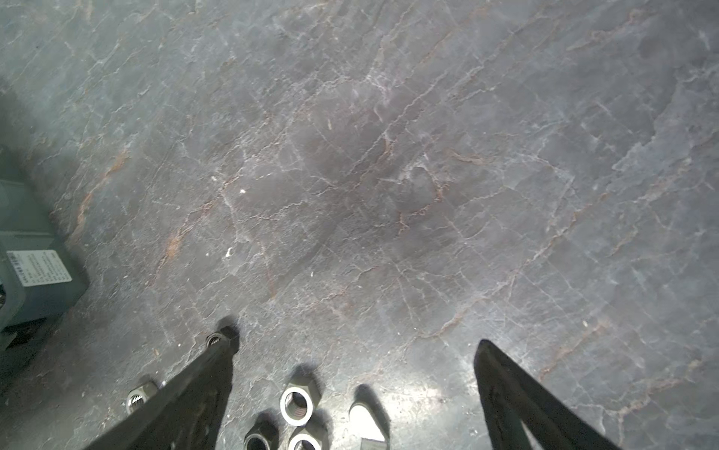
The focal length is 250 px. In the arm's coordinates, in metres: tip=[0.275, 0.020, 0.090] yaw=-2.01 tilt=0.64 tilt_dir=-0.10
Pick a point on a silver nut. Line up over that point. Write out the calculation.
Silver nut: pixel (296, 403)
Going straight down, the gripper lands at: (378, 310)
Gap right in the picture ≈ -0.058 m
Gap up in the picture ≈ -0.062 m
Picture right, in the arm's axes = (cos(yaw), sin(yaw)) = (cos(-2.01), sin(-2.01)) = (-0.425, -0.905)
Picture up, in the arm's axes = (-sin(yaw), cos(yaw)) = (0.905, -0.425)
Move = gap right × picture right + gap up × picture up = -0.058 × (-0.425, -0.905) + (-0.062) × (0.905, -0.425) = (-0.031, 0.079) m
Goal = tip + move = (0.275, 0.020) + (-0.031, 0.079) = (0.244, 0.099) m
Distance to move = √((-0.031)² + 0.079²) = 0.085 m
Lined up before moving (within 0.02 m)? 0.085 ≥ 0.02, so no
